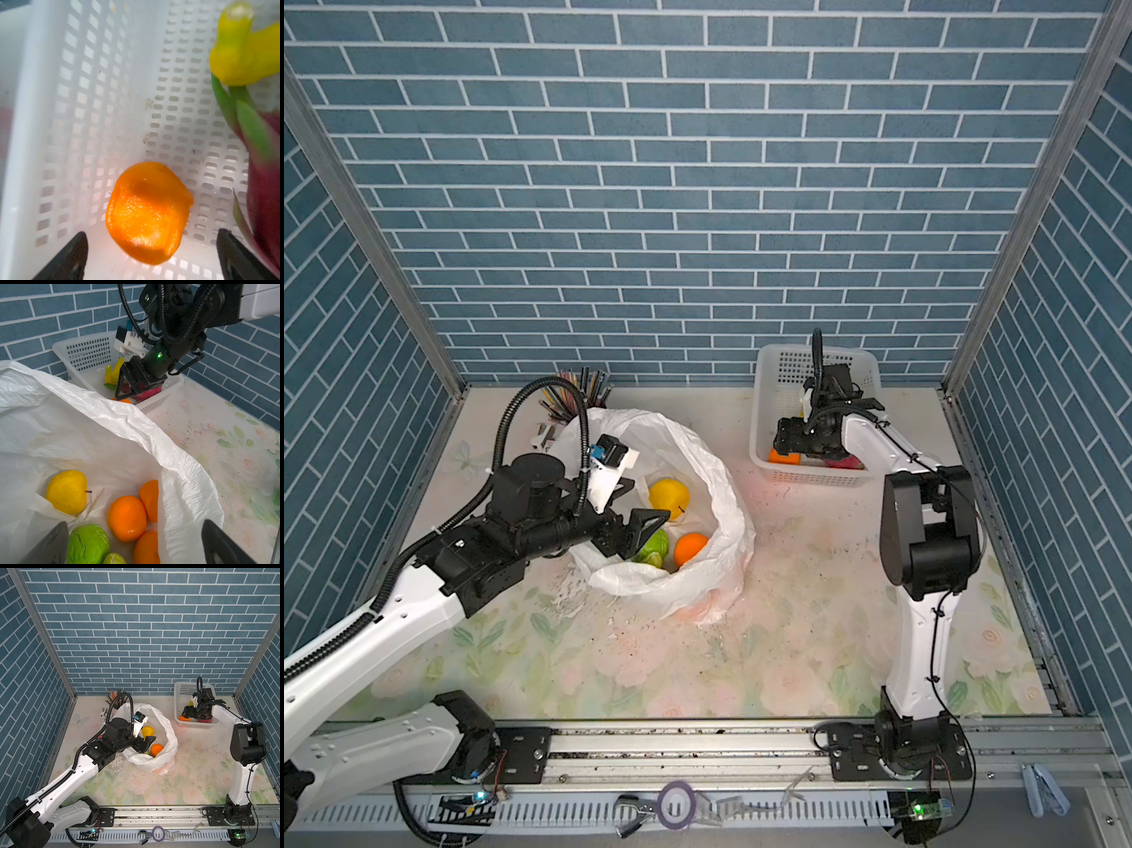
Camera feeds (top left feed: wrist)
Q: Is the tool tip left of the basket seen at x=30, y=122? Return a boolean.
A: false
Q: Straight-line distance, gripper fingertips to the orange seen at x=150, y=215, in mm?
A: about 25 mm
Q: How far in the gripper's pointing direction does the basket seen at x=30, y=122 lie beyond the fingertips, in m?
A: about 0.03 m
